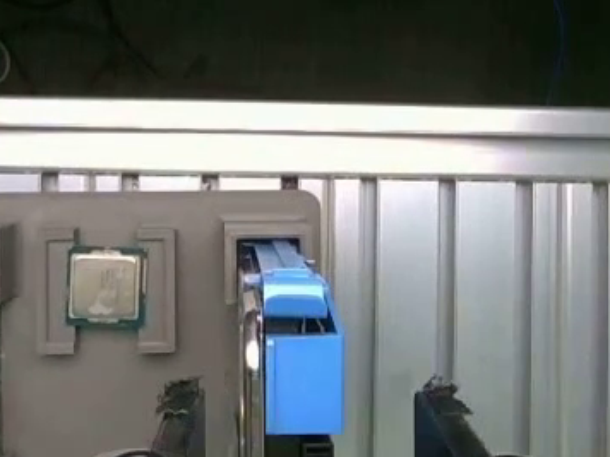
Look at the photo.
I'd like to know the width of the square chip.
34mm.

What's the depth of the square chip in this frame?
312mm.

